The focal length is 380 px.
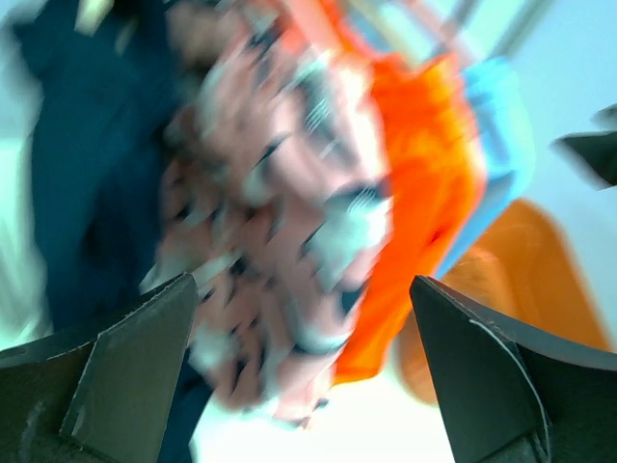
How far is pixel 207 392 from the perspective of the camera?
48.1cm

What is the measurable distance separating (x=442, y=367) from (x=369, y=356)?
0.39 m

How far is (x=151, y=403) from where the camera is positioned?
0.11 metres

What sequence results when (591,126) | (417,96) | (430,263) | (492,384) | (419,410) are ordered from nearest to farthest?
1. (492,384)
2. (417,96)
3. (430,263)
4. (419,410)
5. (591,126)

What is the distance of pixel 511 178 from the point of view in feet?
1.03

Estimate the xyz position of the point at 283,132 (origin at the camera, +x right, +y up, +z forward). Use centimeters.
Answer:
(-1.8, 7.0, 25.8)

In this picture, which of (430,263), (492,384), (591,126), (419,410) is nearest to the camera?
(492,384)

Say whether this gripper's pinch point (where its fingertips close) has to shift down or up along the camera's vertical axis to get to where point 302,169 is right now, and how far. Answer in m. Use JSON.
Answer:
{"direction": "up", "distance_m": 0.064}

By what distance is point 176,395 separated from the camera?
46.4cm

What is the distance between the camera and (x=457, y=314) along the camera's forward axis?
0.346 ft

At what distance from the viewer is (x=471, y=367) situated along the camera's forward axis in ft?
0.32

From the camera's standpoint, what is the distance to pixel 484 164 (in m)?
0.31

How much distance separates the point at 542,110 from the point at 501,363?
95.5 centimetres

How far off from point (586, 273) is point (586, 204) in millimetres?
151

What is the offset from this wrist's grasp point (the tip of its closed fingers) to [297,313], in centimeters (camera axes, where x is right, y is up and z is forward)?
(-0.9, -4.8, 17.2)

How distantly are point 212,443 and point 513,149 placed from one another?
462mm

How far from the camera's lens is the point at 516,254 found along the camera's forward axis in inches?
29.10

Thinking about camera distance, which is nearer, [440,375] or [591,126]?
[440,375]

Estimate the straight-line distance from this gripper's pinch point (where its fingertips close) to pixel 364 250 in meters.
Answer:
0.11

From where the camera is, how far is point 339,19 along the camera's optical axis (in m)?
0.31

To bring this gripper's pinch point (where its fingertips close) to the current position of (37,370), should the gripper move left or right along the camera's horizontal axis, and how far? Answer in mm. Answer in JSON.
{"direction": "left", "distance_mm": 44}

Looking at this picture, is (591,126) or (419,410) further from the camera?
(591,126)

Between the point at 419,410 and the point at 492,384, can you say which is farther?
the point at 419,410

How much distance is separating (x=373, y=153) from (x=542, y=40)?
845 millimetres

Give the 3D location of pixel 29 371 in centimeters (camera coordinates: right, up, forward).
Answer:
(-4.6, -2.2, 6.1)

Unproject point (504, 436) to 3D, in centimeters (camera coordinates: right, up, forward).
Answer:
(4.2, -4.3, 8.0)

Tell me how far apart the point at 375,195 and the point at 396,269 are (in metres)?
0.15
